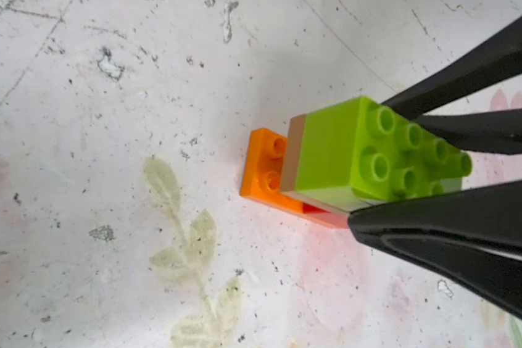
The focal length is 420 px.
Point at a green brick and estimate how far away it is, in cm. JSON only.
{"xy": [339, 145], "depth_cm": 15.0}
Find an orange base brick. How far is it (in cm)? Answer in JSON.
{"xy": [267, 165], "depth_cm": 19.7}
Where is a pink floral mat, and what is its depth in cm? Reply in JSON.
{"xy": [65, 281], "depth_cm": 15.7}
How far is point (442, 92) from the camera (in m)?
0.16
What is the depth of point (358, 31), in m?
0.25
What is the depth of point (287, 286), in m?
0.21
